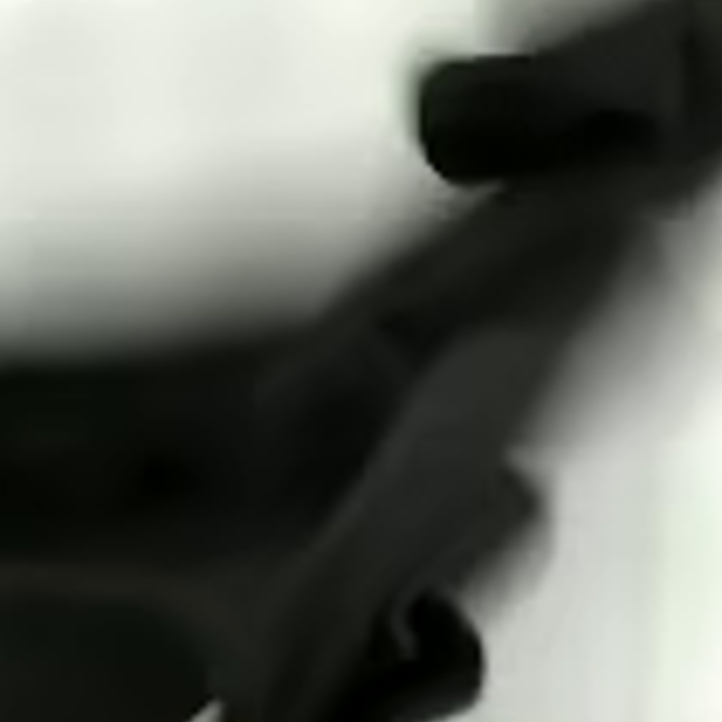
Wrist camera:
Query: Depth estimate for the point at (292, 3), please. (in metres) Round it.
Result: Looks like 0.47 metres.
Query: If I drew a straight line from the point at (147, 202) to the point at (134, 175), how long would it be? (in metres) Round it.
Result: Looks like 0.01 metres.
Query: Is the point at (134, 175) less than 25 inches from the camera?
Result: Yes
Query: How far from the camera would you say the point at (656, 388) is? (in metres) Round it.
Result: It's 0.42 metres away.
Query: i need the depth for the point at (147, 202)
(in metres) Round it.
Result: It's about 0.46 metres away.
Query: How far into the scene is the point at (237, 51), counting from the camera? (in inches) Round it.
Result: I'd estimate 19 inches.
